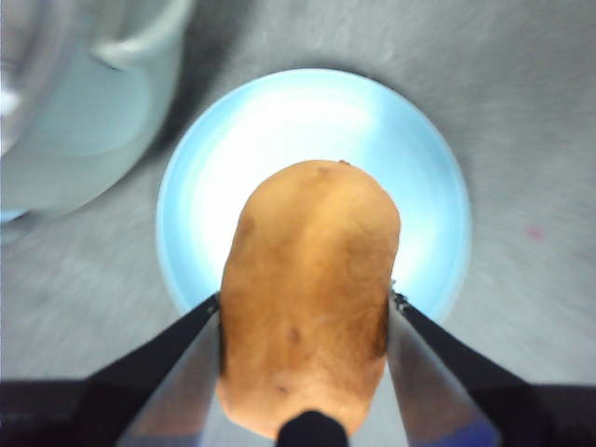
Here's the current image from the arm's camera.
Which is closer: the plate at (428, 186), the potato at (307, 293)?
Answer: potato
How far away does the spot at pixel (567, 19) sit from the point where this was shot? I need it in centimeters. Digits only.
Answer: 28.8
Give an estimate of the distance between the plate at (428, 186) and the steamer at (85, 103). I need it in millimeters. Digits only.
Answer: 211
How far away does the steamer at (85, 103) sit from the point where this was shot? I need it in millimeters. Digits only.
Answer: 190
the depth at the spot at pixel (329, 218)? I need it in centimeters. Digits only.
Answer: 11.1
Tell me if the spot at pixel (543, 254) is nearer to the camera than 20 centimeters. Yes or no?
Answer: No
